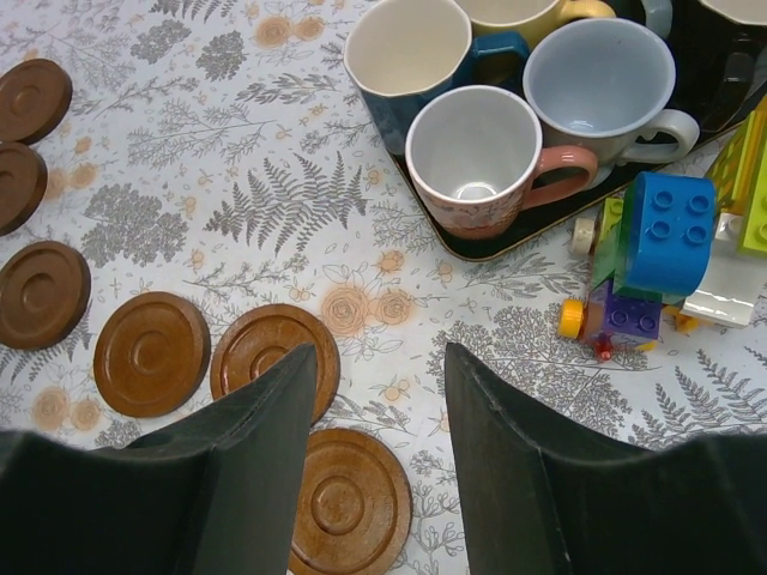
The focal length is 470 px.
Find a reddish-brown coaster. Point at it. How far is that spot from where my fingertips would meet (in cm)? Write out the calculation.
Where the fingertips would meet: at (379, 353), depth ≈ 14.9 cm
Reddish-brown coaster: at (152, 347), depth ≈ 40.9 cm
Forward = object depth − fingertip depth = 40.9 − 14.9 = 26.0 cm
Right of the fingertips ≈ -20.1 cm
Down from the fingertips ≈ 2.9 cm
Distance = √(forward² + right² + down²) = √(26.0² + (-20.1)² + 2.9²) = 33.0 cm
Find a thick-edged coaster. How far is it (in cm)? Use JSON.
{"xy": [36, 89], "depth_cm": 53.2}
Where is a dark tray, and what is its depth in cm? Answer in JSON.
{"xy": [536, 221], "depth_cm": 34.5}
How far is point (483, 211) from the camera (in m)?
0.28
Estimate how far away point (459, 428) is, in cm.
11.9
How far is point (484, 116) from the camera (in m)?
0.30
